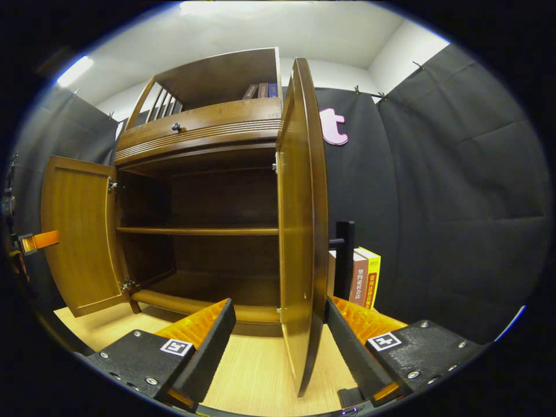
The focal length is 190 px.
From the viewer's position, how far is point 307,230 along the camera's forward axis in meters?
0.134

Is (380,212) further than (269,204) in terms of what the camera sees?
Yes

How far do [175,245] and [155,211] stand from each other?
222 millimetres

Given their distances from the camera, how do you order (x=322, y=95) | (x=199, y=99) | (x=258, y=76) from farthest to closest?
(x=322, y=95)
(x=199, y=99)
(x=258, y=76)

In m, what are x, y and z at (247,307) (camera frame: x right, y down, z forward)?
(-0.091, 0.332, 0.475)

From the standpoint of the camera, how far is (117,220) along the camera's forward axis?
455mm

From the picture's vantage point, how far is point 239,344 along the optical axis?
0.384 m

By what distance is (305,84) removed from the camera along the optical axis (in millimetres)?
122

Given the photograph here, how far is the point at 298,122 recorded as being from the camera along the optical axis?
0.488ft

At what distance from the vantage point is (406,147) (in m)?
0.857

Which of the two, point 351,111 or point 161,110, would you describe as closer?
point 161,110

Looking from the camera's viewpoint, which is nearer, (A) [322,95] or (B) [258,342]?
(B) [258,342]

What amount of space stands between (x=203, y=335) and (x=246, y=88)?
1.081 meters

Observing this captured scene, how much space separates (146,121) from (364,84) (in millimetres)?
1583

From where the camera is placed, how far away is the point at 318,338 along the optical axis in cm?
11.2

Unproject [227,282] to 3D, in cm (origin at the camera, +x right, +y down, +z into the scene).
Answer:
(-20.8, 34.6, 68.7)

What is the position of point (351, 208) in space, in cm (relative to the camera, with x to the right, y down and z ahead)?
(39.3, -0.3, 94.2)

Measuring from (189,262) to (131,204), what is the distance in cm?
41.9

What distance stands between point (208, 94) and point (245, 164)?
630 millimetres

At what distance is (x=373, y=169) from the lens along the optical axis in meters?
0.950

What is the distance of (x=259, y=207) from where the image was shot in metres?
0.756

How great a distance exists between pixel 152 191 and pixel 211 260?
17.49 inches

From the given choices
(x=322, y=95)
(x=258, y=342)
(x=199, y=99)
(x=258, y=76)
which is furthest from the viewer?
(x=322, y=95)
